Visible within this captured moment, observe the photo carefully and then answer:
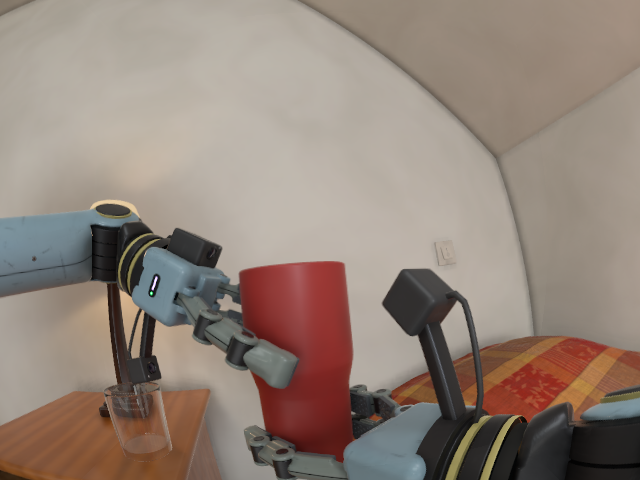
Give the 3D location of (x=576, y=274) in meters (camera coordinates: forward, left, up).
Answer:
(0.757, -0.929, -0.125)

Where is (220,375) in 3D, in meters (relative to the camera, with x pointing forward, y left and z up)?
(0.624, 0.242, -0.329)

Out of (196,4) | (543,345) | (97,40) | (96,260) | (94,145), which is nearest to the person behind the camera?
(96,260)

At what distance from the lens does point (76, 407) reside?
14.65 inches

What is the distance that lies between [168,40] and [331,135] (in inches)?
28.61

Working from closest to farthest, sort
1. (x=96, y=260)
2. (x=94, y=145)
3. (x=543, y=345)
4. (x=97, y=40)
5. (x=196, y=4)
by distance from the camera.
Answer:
(x=96, y=260) → (x=543, y=345) → (x=94, y=145) → (x=97, y=40) → (x=196, y=4)

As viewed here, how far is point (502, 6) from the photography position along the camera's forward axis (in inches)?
23.08

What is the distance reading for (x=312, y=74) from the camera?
90.9 cm

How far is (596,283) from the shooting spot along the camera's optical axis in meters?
0.673

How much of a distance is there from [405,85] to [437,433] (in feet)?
3.969

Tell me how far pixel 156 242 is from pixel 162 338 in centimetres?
51.8

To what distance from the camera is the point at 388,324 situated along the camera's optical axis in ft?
2.537

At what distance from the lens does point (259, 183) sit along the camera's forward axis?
764 mm

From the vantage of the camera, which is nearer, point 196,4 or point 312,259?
point 312,259

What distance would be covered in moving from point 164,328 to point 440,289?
68.2cm

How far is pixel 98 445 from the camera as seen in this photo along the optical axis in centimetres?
24.9

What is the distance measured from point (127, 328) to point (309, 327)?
0.644 m

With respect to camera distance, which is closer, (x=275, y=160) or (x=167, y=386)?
(x=167, y=386)

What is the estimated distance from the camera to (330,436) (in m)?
0.167

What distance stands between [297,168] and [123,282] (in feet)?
2.144

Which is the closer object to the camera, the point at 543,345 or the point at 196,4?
the point at 543,345

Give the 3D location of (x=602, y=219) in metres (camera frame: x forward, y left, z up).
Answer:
(0.643, -0.948, 0.069)

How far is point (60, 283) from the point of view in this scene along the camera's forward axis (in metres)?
0.184
